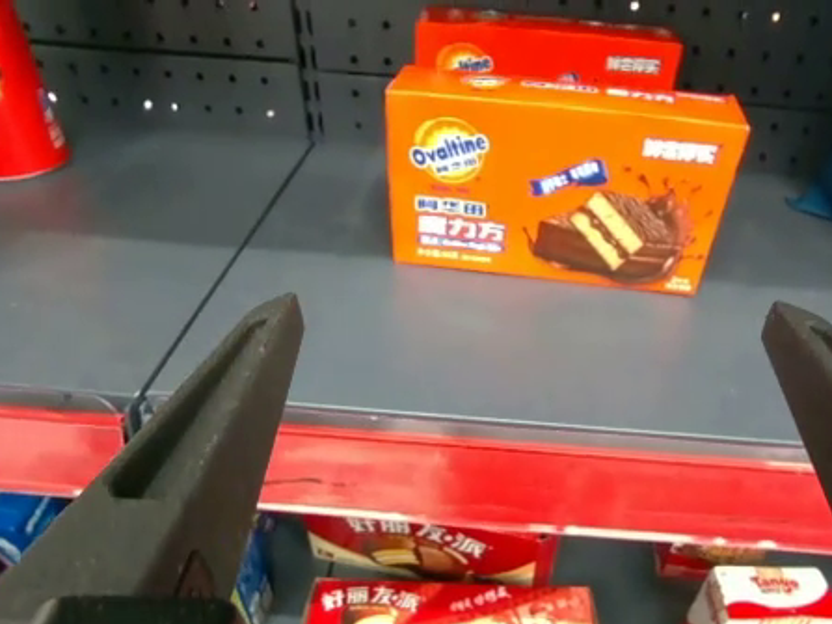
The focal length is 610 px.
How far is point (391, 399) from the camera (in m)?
0.247
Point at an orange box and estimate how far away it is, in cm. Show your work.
Pixel: (561, 179)
Endpoints: (389, 162), (726, 197)
Span in the image = sqrt((726 - 389)**2 + (197 - 162)**2) = 339 px
Physical span ~ 15.4 cm
Depth = focal length * physical span / span in the image = 610 * 15.4 / 339 = 27.7 cm
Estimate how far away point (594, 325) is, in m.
0.290
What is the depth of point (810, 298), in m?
0.325
